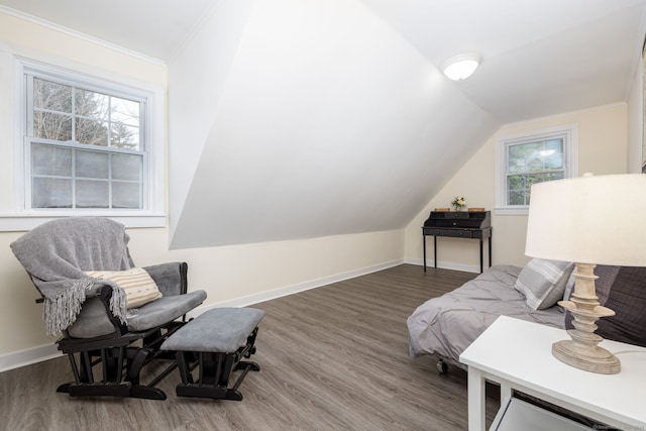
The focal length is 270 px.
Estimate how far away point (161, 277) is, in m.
2.17
